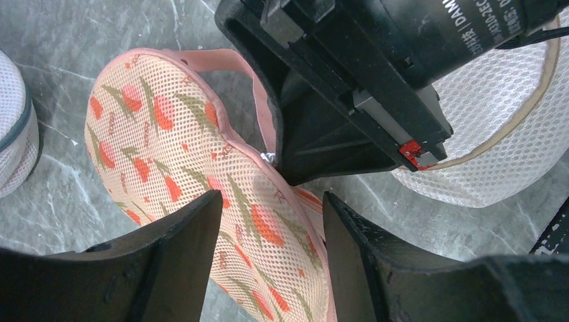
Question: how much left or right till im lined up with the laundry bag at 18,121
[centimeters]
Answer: The horizontal offset in the image from the tool tip to the laundry bag at 18,121 is 26.4 centimeters left.

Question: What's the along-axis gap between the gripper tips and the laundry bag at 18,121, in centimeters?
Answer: Moving straight along its axis, the tool tip reaches the level of the laundry bag at 18,121 after 13.3 centimeters.

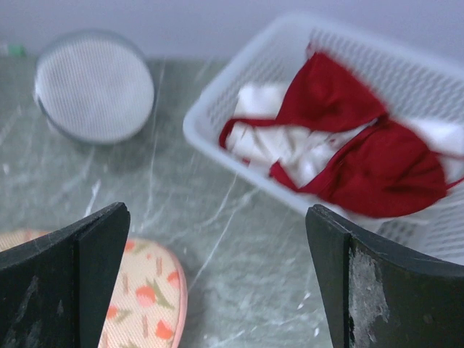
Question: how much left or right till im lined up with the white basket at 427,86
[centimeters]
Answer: The horizontal offset in the image from the tool tip to the white basket is 26.0 centimeters right.

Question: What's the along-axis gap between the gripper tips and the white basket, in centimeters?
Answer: Moving straight along its axis, the tool tip reaches the level of the white basket after 26.3 centimeters.

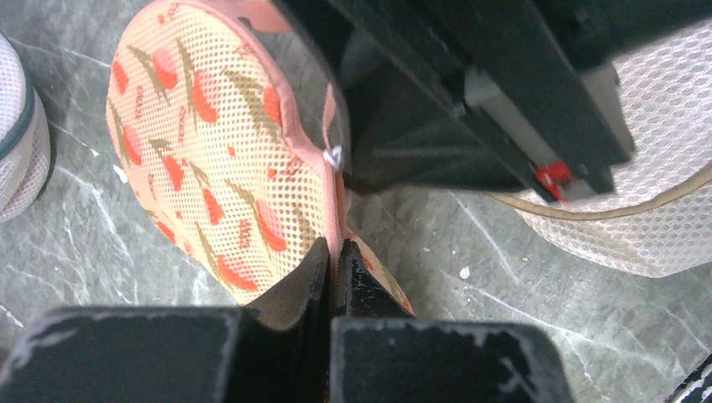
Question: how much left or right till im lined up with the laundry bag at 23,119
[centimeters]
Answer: The horizontal offset in the image from the tool tip to the laundry bag at 23,119 is 25.1 centimeters left.

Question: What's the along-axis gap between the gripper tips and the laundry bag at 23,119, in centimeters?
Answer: Moving straight along its axis, the tool tip reaches the level of the laundry bag at 23,119 after 14.1 centimeters.

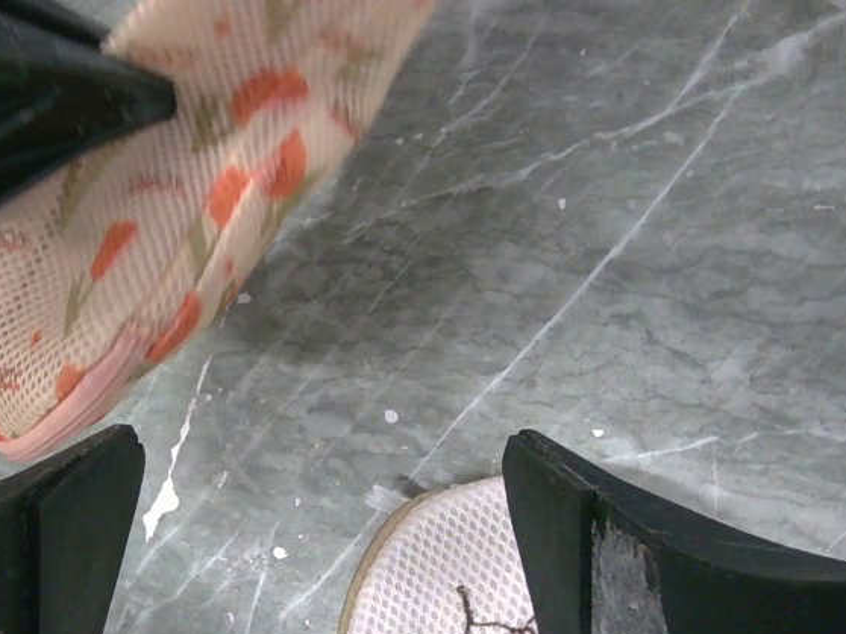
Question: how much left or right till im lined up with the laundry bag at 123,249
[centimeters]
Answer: The horizontal offset in the image from the tool tip to the laundry bag at 123,249 is 6.4 centimeters left.

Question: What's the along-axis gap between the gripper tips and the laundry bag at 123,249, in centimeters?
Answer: Moving straight along its axis, the tool tip reaches the level of the laundry bag at 123,249 after 7.6 centimeters.

